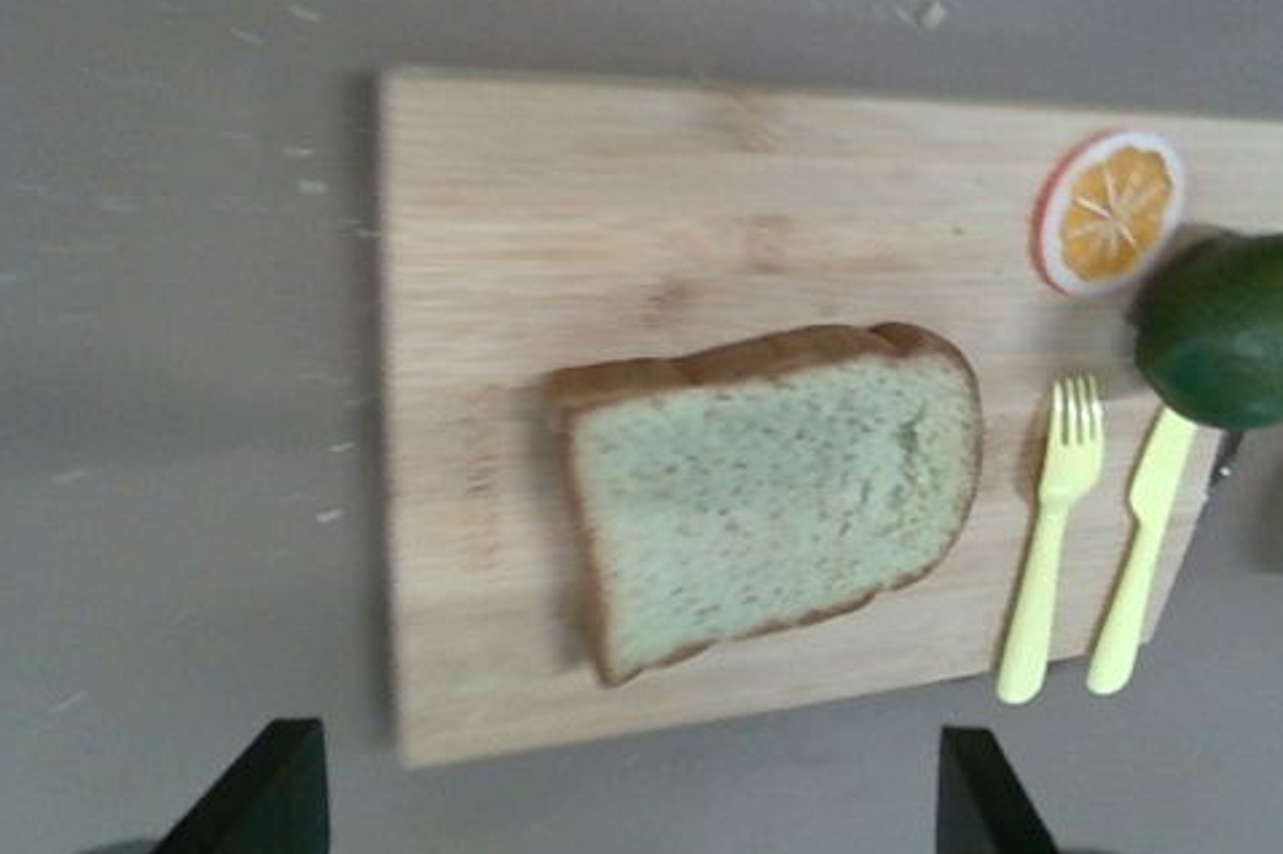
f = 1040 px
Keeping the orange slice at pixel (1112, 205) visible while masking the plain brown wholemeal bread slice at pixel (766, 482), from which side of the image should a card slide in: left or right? Left.
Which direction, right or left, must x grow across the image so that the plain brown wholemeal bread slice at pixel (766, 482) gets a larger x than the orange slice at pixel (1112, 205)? Left.
